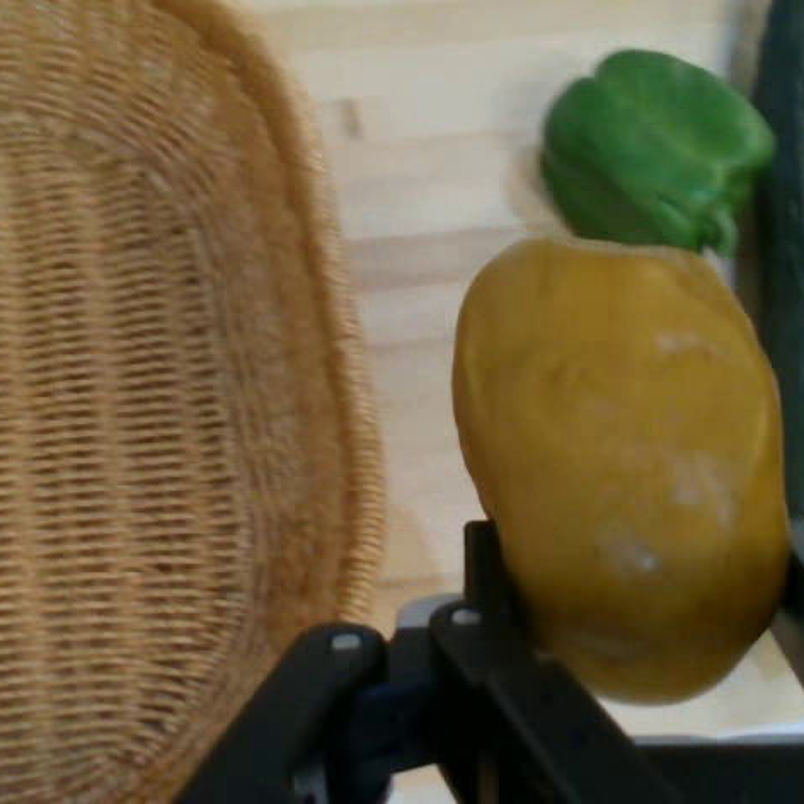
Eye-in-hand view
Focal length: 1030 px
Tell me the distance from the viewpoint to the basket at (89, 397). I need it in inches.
The depth is 14.8 inches.
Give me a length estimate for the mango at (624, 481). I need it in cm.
It's about 7.5 centimeters long.
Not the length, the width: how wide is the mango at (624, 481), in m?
About 0.049 meters.
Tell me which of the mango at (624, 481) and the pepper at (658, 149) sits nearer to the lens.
The closer one is the mango.
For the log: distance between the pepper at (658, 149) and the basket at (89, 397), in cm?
Around 22.6 centimeters, point to point.
